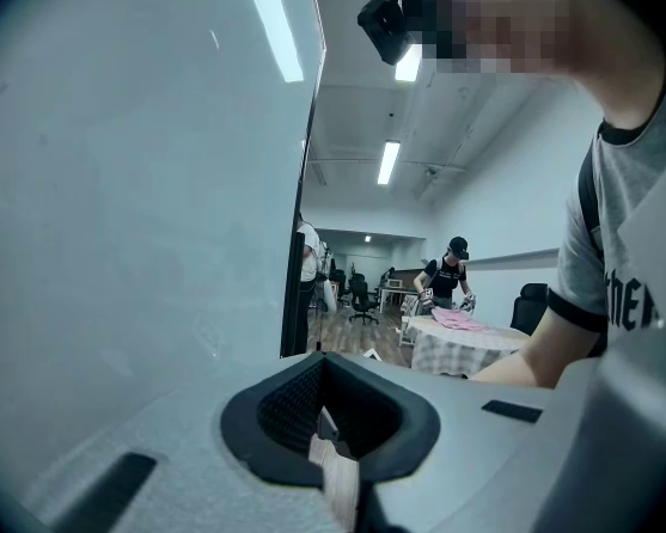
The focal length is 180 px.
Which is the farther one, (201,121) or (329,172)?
(329,172)

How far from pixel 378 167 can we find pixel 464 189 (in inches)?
68.92

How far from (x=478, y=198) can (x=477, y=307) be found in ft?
5.506

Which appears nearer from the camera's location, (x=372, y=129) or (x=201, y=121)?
(x=201, y=121)

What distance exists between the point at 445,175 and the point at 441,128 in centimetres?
105.2

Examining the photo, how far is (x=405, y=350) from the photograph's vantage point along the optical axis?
8.189 ft

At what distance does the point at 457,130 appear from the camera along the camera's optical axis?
2.012 metres

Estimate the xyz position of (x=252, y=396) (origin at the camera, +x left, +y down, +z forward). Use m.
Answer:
(0.033, 0.055, 0.063)

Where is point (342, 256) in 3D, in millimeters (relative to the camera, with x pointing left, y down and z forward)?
(-257, -272, 4811)

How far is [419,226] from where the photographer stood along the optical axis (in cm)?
420.0

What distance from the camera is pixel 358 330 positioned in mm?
3198

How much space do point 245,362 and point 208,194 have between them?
0.627 ft

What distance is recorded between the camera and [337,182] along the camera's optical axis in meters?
4.377

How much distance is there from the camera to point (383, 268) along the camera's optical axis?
473.3 centimetres

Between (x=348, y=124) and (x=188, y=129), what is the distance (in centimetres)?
324.8

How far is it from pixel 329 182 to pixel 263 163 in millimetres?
4689

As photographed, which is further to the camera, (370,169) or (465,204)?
(370,169)

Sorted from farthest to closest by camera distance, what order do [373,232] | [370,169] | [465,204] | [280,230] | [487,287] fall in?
1. [373,232]
2. [370,169]
3. [465,204]
4. [487,287]
5. [280,230]

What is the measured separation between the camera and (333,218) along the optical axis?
4439 mm

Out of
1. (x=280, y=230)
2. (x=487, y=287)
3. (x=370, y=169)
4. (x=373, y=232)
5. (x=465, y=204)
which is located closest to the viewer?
(x=280, y=230)

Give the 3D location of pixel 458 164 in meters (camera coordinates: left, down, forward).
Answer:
(-2.176, -1.732, 2.528)

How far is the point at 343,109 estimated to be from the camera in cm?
214.4

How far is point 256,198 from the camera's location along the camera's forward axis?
184 mm
